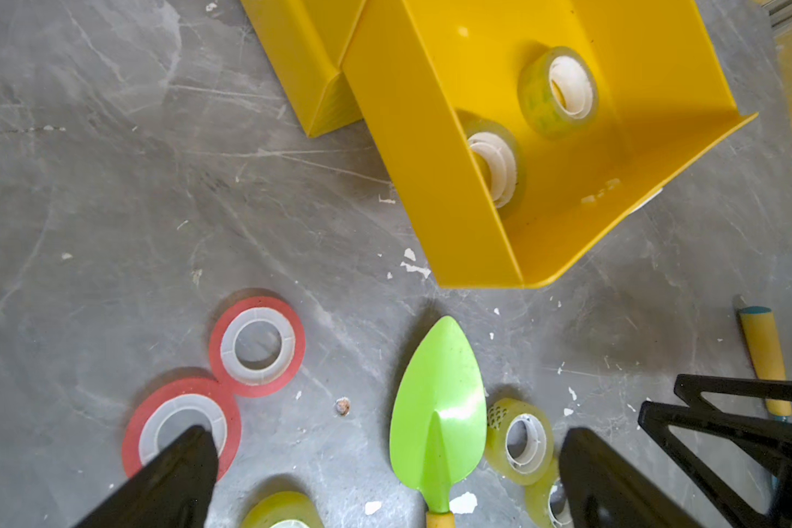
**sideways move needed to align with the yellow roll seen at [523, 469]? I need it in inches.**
It comes to 3.8 inches right.

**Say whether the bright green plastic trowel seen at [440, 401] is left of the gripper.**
Nope.

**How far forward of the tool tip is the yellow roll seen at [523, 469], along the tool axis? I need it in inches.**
3.6 inches.

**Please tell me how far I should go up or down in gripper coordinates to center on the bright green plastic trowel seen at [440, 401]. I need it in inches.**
The up/down move of the end effector in its own frame that lines it up with the bright green plastic trowel seen at [440, 401] is 4.4 inches down.

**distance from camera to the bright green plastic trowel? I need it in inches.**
The depth is 9.7 inches.

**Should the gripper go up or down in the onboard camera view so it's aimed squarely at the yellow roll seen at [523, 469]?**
Head down to aim at the yellow roll seen at [523, 469].

